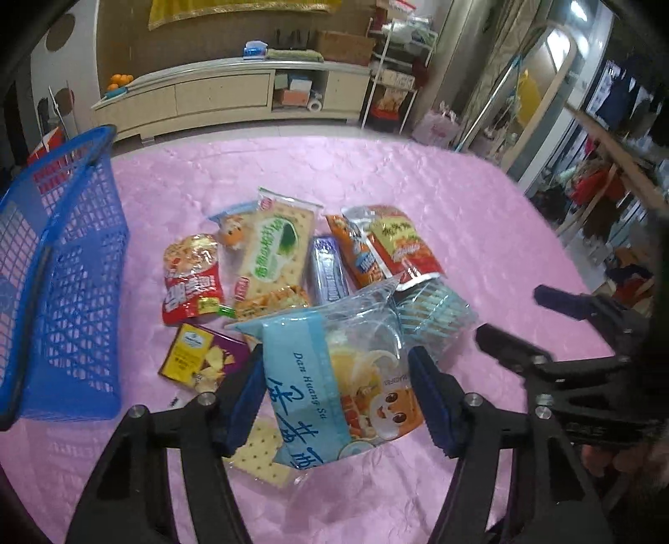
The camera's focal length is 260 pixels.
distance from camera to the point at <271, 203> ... 21.6 cm
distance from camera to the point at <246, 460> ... 13.0 cm
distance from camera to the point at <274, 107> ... 121.7 cm
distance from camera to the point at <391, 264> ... 19.8 cm
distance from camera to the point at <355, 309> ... 11.5 cm
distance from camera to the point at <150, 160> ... 28.6 cm
